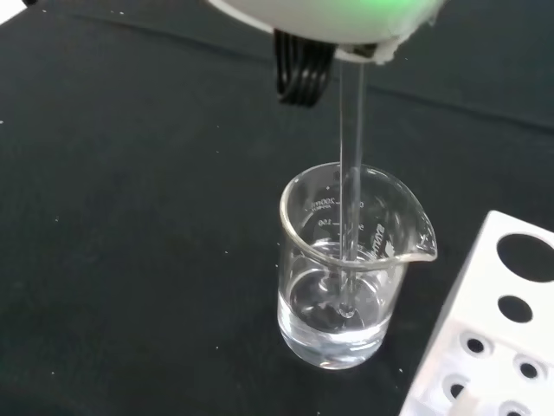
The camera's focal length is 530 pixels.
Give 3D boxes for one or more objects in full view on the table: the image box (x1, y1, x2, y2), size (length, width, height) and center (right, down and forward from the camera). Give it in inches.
clear glass beaker: [278, 163, 436, 369], [2.7, 2.6, 3.8], [1.3, 1.3, 11.1] in

